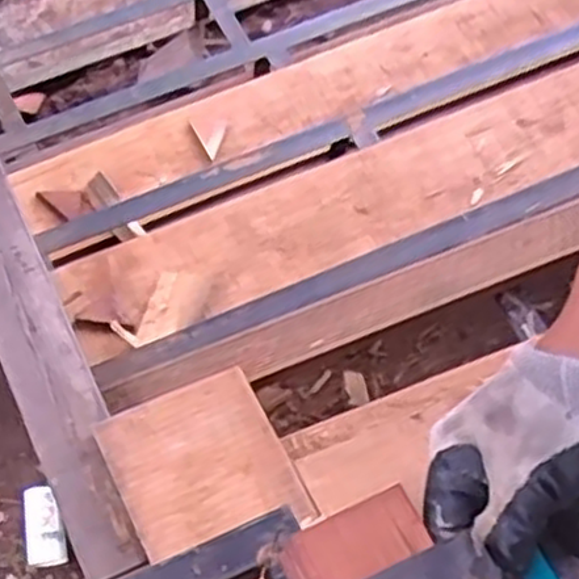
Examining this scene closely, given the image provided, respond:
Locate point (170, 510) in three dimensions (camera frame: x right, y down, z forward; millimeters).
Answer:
(-126, 233, 920)

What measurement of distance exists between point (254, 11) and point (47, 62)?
1.563ft

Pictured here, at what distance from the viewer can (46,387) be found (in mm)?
975

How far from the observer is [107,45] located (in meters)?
1.923

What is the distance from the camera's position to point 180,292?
4.265ft

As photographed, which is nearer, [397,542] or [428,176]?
[397,542]

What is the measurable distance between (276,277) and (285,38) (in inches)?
22.99

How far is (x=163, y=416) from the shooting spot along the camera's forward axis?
961mm

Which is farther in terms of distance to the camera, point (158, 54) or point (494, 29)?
point (158, 54)

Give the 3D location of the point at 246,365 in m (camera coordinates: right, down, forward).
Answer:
(-0.056, 0.096, 1.113)

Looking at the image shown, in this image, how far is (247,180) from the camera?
1.473 metres

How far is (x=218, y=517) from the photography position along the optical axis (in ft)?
3.033

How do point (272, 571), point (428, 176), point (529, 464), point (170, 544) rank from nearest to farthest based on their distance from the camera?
1. point (529, 464)
2. point (272, 571)
3. point (170, 544)
4. point (428, 176)

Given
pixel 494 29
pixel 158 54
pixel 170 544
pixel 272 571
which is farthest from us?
pixel 158 54

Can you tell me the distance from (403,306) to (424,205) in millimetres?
297

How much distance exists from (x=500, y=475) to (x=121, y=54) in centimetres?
172.0

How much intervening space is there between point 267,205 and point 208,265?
0.458 ft

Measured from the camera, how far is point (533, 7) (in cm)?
175.7

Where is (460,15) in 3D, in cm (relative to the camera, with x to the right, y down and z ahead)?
(30.8, -50.6, 174.9)

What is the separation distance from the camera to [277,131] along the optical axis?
64.64 inches

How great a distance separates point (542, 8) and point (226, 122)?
63.6cm

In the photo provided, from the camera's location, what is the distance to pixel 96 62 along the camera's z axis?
1.933 meters

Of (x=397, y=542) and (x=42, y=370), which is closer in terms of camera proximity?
(x=397, y=542)
